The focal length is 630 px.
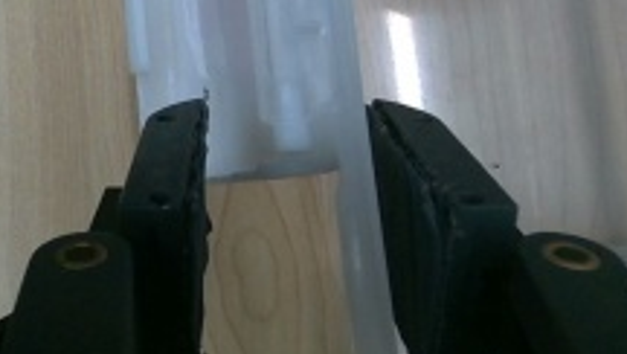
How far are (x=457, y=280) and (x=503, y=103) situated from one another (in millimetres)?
118

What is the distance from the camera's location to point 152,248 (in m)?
0.074

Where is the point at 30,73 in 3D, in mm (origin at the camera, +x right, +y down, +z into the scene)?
(-82, -30, 172)

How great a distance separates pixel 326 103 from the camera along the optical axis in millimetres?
85

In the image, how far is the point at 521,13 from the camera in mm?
183

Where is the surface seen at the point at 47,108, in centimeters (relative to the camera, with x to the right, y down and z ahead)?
(-7.6, -1.9, 17.3)

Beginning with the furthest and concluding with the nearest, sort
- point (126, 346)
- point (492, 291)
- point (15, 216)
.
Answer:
point (15, 216) > point (492, 291) > point (126, 346)

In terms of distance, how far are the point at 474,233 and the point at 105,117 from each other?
12.8 centimetres

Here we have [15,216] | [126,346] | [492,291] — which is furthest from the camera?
[15,216]

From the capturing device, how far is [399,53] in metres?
0.181

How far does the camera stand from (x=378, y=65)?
0.592ft

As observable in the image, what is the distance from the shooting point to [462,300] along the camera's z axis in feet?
0.253

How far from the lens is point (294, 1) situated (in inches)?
3.28

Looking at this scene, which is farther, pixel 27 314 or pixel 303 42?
pixel 303 42

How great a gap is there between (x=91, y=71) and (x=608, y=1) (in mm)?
148

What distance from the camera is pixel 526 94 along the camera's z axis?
0.602 feet

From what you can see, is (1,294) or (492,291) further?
(1,294)

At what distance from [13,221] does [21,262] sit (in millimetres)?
12

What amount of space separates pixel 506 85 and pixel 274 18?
4.56 inches

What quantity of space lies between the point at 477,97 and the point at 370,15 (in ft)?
0.124

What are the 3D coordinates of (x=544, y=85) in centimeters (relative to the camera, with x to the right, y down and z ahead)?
(6.4, -2.6, 18.4)

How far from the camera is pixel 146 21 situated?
0.358 ft

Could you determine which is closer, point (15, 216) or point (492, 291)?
point (492, 291)
